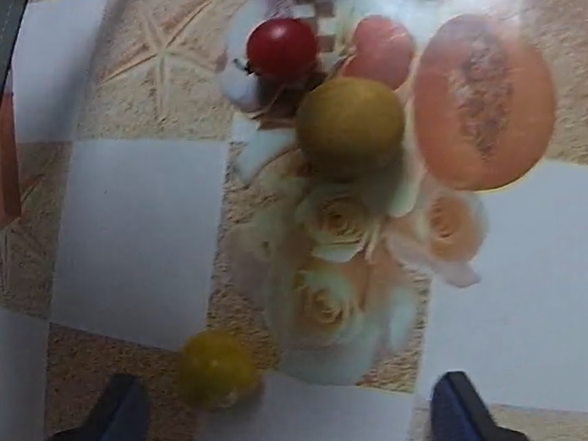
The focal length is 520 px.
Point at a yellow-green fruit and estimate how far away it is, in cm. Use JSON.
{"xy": [349, 124], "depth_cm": 12.2}
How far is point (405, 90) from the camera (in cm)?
14.1
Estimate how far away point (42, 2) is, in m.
0.191
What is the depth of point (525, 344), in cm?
12.5
